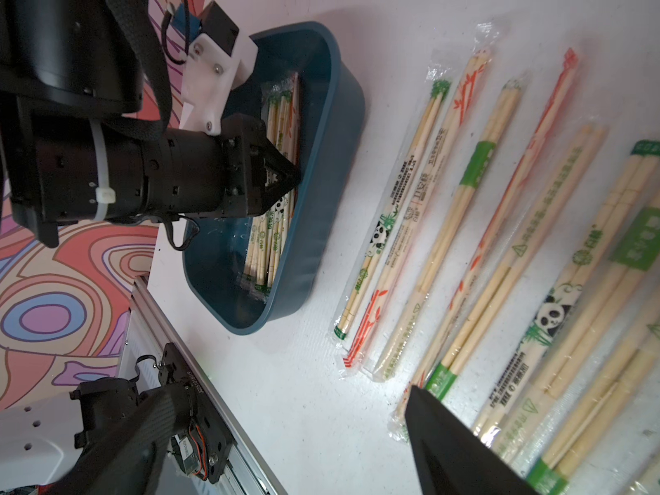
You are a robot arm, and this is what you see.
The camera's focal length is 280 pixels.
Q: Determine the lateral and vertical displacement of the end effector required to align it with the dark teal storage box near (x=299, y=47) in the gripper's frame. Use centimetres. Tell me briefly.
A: Jog 0.2 cm to the right and 12.5 cm up.
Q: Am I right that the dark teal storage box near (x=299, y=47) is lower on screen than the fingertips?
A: No.
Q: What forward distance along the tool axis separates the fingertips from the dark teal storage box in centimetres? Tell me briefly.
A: Around 21.7 cm to go.
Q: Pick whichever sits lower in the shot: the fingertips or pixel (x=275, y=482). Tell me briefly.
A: In the shot, pixel (x=275, y=482) appears lower than the fingertips.
